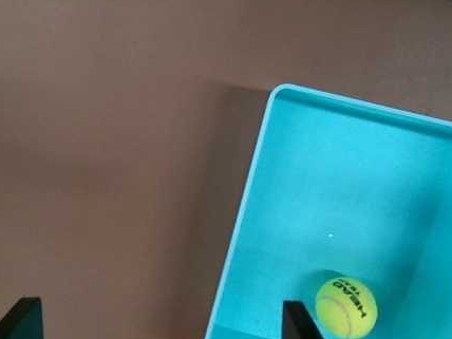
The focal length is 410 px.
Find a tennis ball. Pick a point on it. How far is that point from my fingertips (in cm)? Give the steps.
Where the fingertips would meet: pixel (165, 310), depth ≈ 16.4 cm
Tennis ball: pixel (344, 307), depth ≈ 43.9 cm
Forward = object depth - fingertip depth = 43.9 - 16.4 = 27.5 cm
Right of the fingertips ≈ 17.5 cm
Down from the fingertips ≈ 9.9 cm
Distance = sqrt(forward^2 + right^2 + down^2) = sqrt(27.5^2 + 17.5^2 + 9.9^2) = 34.1 cm
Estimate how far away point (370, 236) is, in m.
0.48
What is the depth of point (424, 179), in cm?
46.0
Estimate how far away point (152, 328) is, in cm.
52.3
